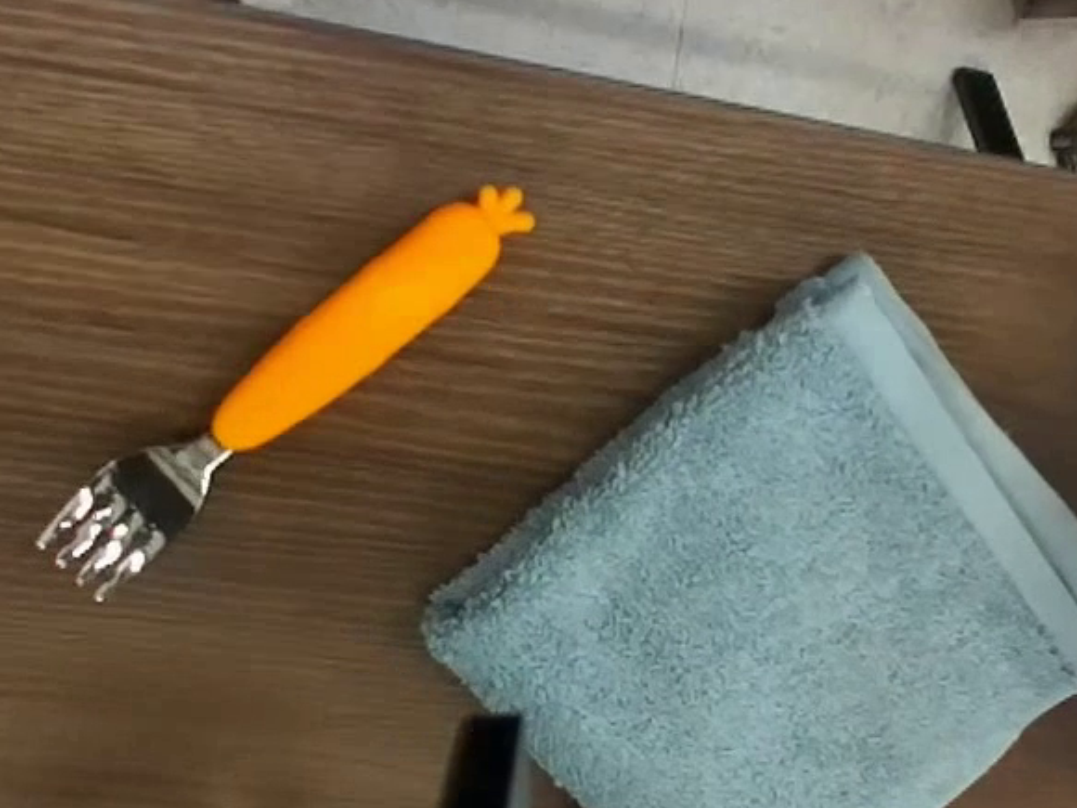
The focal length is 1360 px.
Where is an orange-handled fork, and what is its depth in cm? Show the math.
Location: (134, 508)
Opposite edges: (64, 568), (512, 188)
Apparent size = √((512 - 64)² + (568 - 188)²) = 587 px
Physical size ≈ 15.7 cm
Distance = focal length · physical size / apparent size = 1360 · 15.7 / 587 = 36.4 cm
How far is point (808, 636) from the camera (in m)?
0.422
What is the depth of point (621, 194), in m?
0.371
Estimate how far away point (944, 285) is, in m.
0.405
